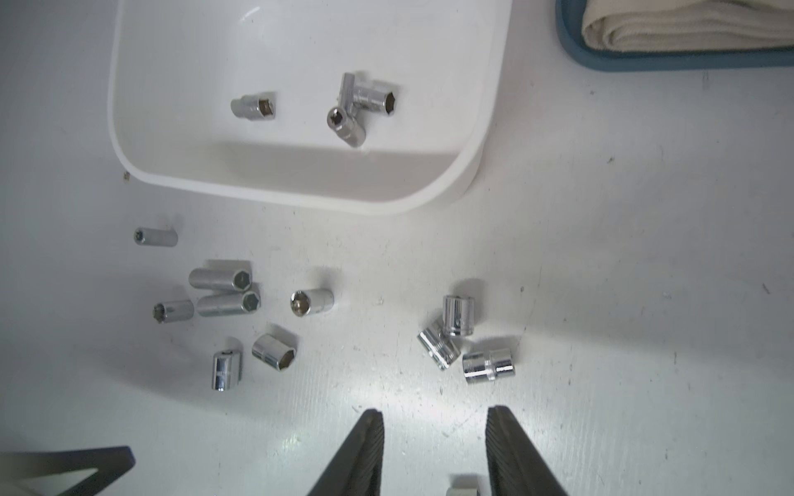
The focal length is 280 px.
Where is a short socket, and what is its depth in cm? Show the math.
Position in the image: (459, 305)
Edge pixels: (442, 315), (474, 315)
Size in pixels = 474 - 442 = 32 px
Actual size ≈ 1.9 cm
Distance = focal length · actual size / size in pixels = 280 · 1.9 / 32 = 16.6 cm
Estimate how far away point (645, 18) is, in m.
0.136
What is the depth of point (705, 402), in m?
0.140
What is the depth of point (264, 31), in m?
0.221
